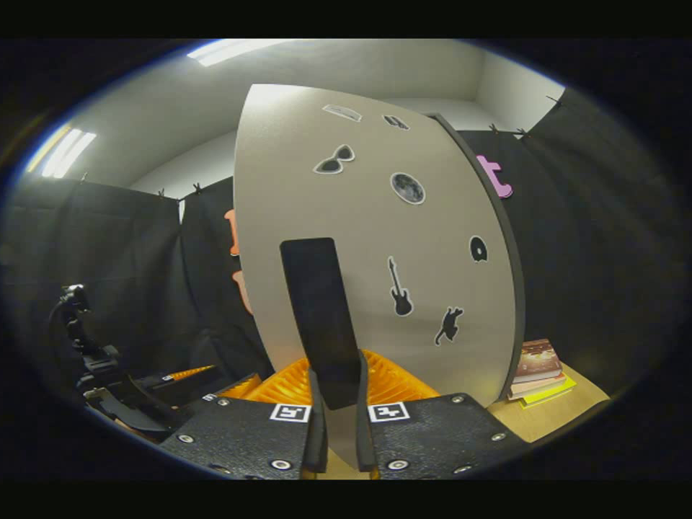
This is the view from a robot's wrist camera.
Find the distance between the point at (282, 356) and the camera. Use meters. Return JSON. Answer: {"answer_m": 0.116}
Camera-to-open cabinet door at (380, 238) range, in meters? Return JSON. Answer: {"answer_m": 0.151}
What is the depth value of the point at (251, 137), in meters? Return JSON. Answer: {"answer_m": 0.138}
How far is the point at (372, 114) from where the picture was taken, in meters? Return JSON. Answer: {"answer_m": 0.177}
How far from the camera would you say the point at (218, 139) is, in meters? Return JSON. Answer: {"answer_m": 1.422}
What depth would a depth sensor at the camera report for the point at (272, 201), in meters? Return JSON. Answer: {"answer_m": 0.135}
